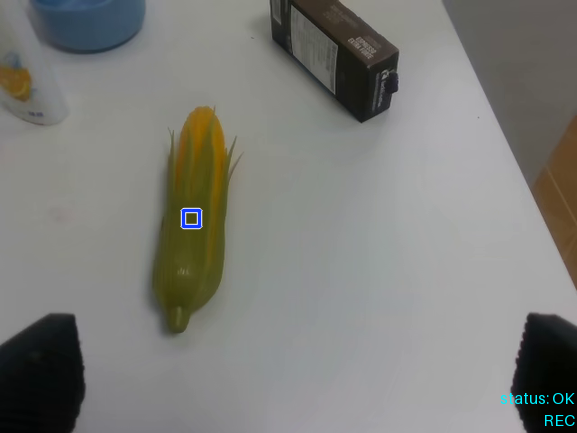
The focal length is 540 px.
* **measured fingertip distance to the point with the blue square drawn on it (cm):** 27.3
